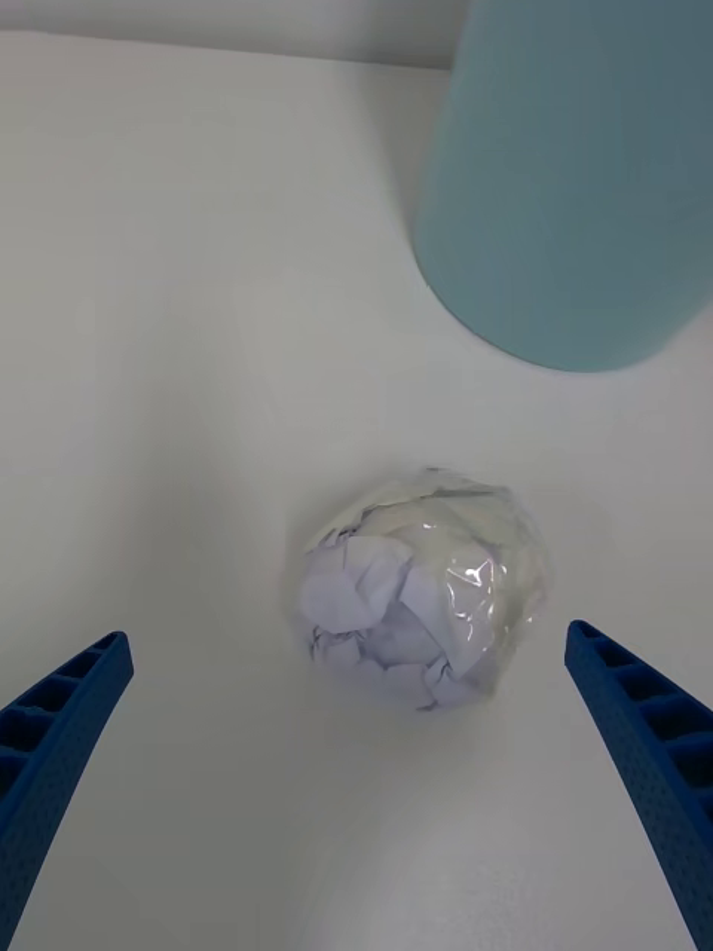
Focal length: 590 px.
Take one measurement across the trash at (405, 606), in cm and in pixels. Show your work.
True size ≈ 7.1 cm
Edges: (365, 687), (469, 479)
Apparent size = √((469 - 365)² + (687 - 479)²) = 233 px
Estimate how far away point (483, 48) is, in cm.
19.5
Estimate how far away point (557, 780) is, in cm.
19.5
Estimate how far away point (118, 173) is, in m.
0.300
